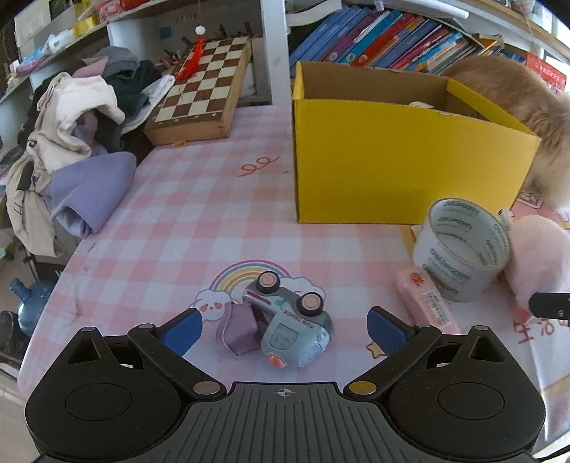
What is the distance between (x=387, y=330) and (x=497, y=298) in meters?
0.15

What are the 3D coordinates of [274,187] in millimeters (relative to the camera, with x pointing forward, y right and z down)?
(290, -13, -64)

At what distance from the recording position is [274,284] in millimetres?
153

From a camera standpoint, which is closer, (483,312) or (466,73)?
(483,312)

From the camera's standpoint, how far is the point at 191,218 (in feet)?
0.87

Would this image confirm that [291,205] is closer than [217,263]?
No

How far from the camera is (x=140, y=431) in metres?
0.04

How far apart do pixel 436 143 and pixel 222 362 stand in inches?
8.84

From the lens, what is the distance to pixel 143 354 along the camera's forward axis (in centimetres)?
7.3

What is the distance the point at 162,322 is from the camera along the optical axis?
18.4 cm

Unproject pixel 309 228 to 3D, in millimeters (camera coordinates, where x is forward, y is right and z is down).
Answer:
(244, 21, -16)

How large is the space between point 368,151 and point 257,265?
127 mm

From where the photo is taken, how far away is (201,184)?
0.31m

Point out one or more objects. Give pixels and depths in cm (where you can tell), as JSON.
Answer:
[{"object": "chessboard", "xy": [203, 93], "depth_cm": 37.5}, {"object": "grey tape roll", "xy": [463, 249], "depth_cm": 21.3}, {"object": "furry orange animal", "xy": [517, 93]}, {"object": "pink packet", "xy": [428, 303], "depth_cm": 16.3}, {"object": "water jug", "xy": [32, 303]}, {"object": "pink plush toy", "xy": [542, 256]}]

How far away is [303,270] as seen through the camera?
21.2 cm

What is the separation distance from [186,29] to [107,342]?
880 millimetres

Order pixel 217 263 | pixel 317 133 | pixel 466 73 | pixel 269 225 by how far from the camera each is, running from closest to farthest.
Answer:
pixel 317 133
pixel 217 263
pixel 269 225
pixel 466 73

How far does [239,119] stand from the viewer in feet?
1.46
